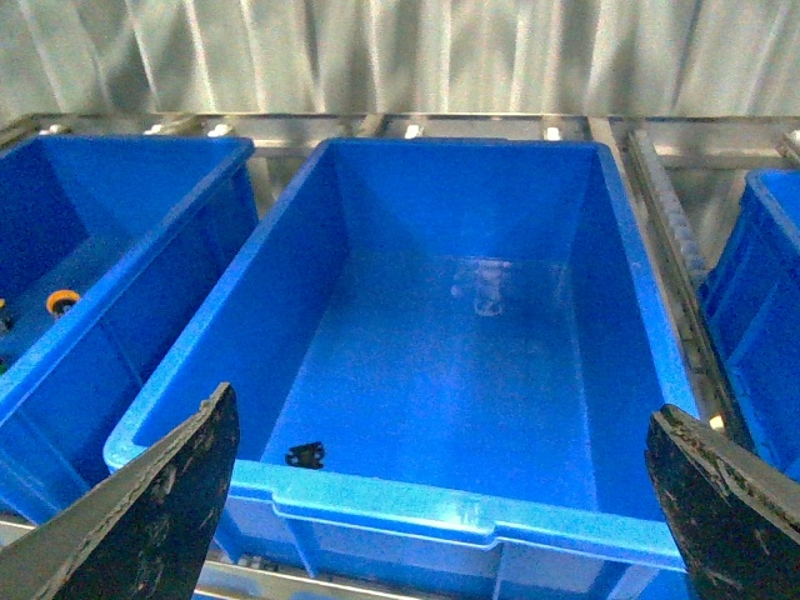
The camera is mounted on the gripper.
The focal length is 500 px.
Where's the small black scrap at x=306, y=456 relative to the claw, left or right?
left
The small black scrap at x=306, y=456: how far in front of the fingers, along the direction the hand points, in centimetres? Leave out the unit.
26.8
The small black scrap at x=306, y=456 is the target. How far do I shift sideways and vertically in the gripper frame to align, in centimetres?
left 10.0, down 29.9
